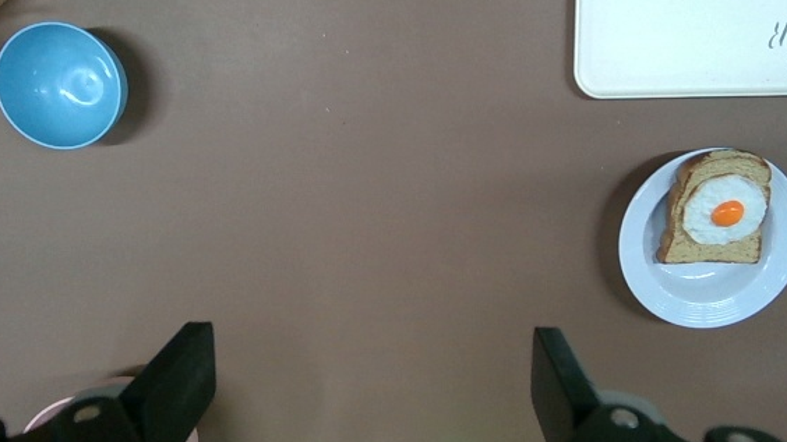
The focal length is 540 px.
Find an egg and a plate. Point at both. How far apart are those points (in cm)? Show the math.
Egg: pixel (726, 209), depth ≈ 60.5 cm
Plate: pixel (701, 293), depth ≈ 65.2 cm
Difference in the image plane ≈ 10.7 cm
Depth difference = 65.2 - 60.5 = 4.7 cm
Total distance = sqrt(difference in the image plane^2 + depth difference^2) = sqrt(10.7^2 + 4.7^2) = 11.7 cm
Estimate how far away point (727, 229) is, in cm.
61.6
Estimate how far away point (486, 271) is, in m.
0.666
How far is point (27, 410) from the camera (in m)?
0.684
